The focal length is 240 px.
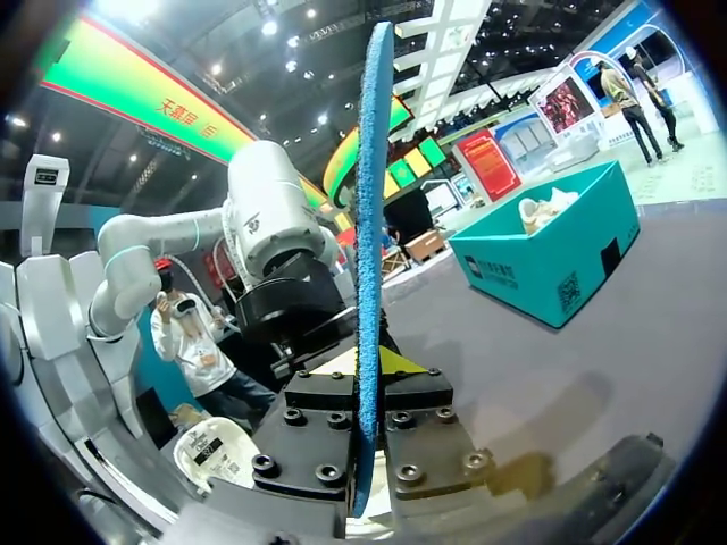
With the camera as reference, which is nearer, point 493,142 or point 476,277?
point 476,277

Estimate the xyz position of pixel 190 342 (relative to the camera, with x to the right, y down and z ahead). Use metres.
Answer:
(-1.115, 0.508, 1.140)

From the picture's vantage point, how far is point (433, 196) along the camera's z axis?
24.341 feet

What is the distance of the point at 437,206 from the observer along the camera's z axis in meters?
7.409

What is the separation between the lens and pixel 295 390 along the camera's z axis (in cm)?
7.4

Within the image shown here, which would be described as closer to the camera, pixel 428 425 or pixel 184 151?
pixel 428 425

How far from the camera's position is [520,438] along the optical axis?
145mm

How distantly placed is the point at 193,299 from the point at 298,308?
1.610 metres

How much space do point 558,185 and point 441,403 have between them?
0.591 meters

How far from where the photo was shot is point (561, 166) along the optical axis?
4209 millimetres

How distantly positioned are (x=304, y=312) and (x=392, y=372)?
106mm

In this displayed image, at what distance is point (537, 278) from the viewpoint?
25.3 cm

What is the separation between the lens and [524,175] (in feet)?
19.365

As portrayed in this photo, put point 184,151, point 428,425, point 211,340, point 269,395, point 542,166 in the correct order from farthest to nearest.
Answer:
1. point 542,166
2. point 184,151
3. point 269,395
4. point 211,340
5. point 428,425

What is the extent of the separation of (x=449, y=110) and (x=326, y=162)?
4.869 m

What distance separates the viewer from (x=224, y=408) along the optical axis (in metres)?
1.138

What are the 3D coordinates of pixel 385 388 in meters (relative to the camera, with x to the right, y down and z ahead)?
(0.006, 0.045, 0.076)
